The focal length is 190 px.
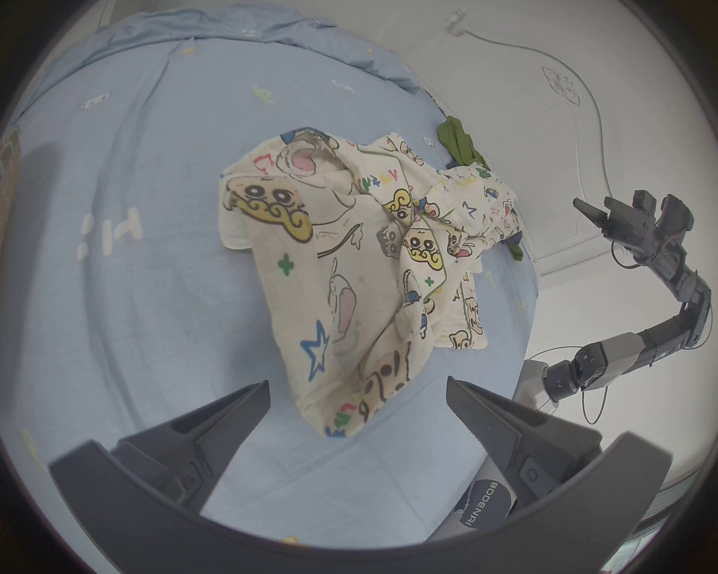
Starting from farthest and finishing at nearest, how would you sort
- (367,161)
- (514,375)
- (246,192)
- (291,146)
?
1. (514,375)
2. (367,161)
3. (291,146)
4. (246,192)

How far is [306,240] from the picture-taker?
8.6 centimetres

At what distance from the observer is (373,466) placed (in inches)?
4.54

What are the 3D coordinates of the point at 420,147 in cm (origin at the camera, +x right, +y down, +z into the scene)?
(13.0, -29.3, 34.1)

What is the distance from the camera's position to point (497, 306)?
0.307 metres

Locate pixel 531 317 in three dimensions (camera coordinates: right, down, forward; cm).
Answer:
(51.7, 9.0, 45.6)

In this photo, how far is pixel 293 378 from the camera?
0.267 feet

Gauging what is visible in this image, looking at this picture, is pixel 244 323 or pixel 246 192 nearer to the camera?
pixel 246 192

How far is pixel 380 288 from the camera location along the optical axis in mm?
158

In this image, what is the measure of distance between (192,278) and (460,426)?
0.918 feet

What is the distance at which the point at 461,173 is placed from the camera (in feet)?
1.182

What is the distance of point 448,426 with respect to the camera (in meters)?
0.164

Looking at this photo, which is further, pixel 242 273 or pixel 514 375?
pixel 514 375

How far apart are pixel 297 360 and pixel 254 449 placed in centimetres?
7.1

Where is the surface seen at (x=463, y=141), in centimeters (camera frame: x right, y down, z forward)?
(29.9, -41.6, 42.8)

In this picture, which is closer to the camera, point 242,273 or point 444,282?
point 242,273

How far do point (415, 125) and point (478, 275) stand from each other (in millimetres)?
399

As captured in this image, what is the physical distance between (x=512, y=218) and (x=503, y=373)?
372mm

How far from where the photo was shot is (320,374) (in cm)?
9.2

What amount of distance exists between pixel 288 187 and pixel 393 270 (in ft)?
0.366

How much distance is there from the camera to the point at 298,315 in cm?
8.2

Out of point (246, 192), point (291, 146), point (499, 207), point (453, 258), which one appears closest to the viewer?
point (246, 192)

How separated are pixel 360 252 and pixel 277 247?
9.2 centimetres
